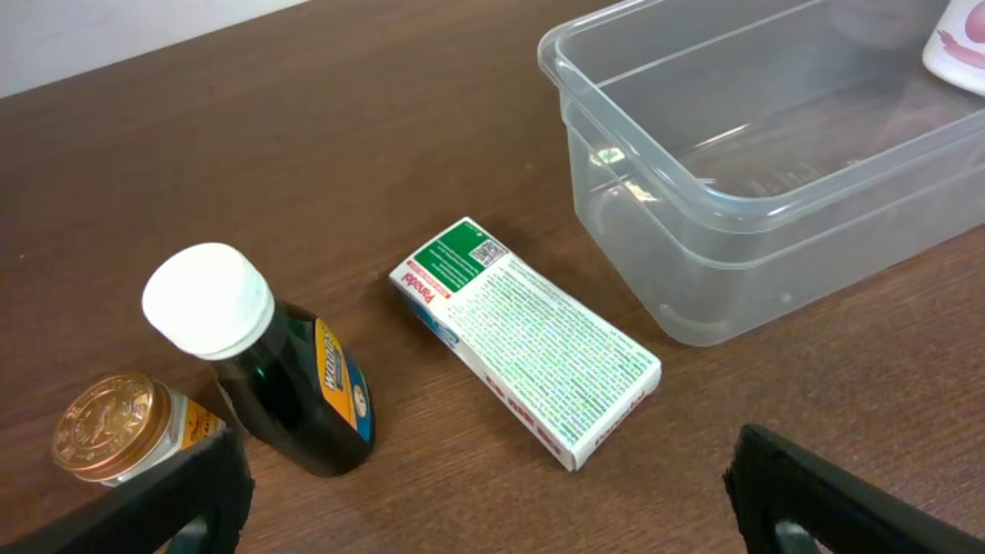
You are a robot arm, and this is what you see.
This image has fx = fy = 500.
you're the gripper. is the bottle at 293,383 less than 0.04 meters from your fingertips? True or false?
false
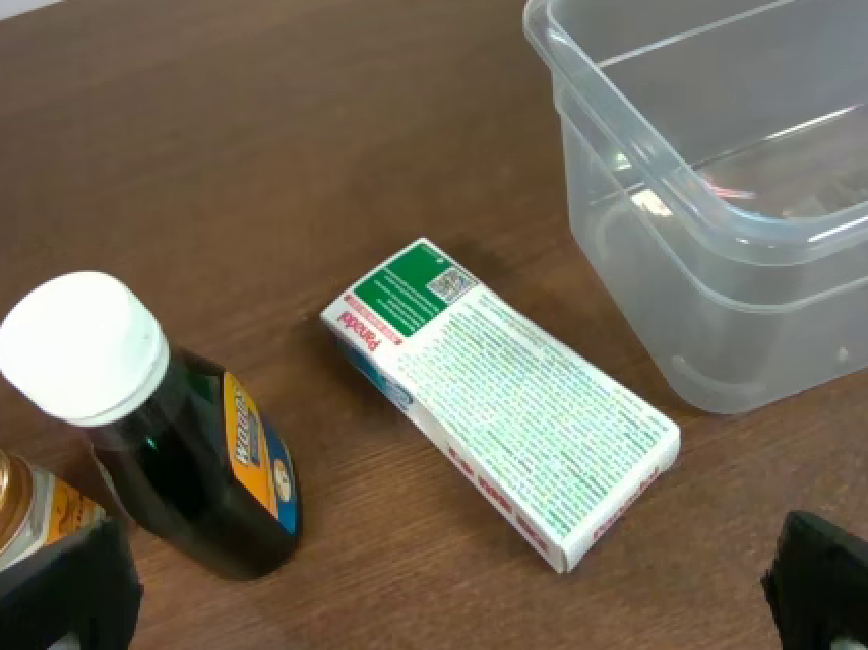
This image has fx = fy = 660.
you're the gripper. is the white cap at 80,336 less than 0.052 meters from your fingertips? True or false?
false
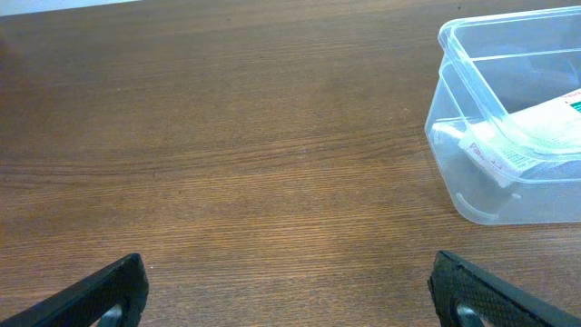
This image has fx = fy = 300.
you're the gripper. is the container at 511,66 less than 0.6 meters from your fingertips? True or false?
true
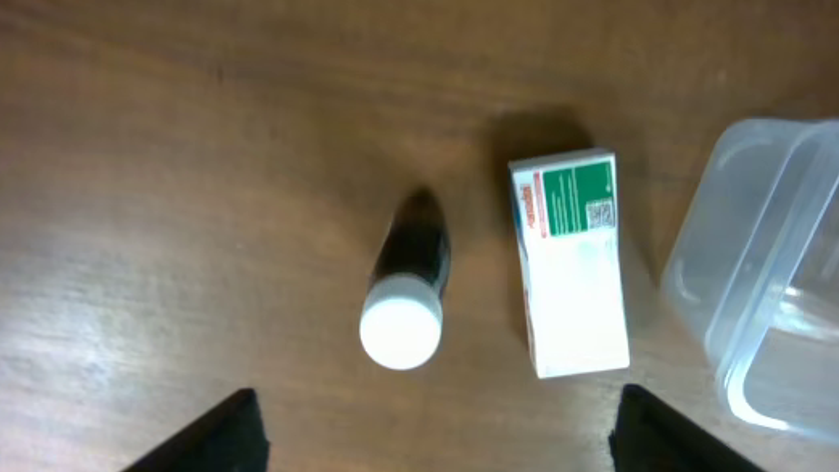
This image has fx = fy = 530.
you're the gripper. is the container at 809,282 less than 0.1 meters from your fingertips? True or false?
false
